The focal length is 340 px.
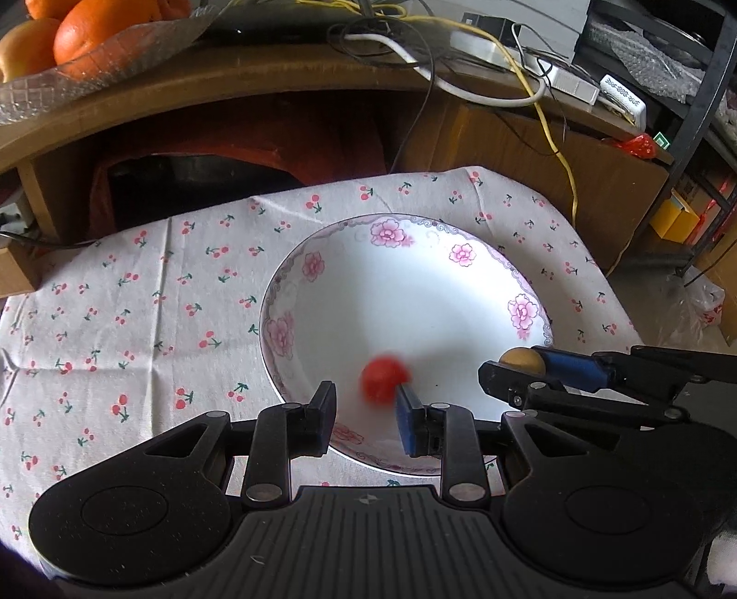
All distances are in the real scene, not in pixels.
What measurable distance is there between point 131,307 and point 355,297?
17.0 cm

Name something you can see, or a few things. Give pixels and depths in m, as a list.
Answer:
- flowered plate (323,323): 0.220 m
- blurred red fruit (383,379): 0.196 m
- brown fruit (522,361): 0.171 m

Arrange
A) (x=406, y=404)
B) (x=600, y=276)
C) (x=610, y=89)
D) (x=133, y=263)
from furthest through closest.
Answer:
(x=610, y=89)
(x=600, y=276)
(x=133, y=263)
(x=406, y=404)

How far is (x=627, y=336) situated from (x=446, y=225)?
0.207 m

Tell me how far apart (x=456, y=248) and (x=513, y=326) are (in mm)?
73

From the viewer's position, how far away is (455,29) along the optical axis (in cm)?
41.9

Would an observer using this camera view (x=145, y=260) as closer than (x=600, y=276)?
Yes

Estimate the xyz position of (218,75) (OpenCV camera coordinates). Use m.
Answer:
(-0.103, -0.163, 0.180)

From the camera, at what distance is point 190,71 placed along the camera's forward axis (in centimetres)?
18.0

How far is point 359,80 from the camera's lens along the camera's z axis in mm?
224

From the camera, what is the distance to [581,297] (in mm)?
279

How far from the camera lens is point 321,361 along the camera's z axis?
0.671 ft

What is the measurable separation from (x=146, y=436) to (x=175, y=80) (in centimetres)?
23.3

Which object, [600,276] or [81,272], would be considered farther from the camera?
[600,276]

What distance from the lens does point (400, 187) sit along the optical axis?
29.9 centimetres

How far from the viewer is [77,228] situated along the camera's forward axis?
0.824 ft

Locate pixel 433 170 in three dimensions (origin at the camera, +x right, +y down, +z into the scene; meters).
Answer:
(0.074, -0.158, 0.359)

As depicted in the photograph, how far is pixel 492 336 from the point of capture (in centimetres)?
23.2
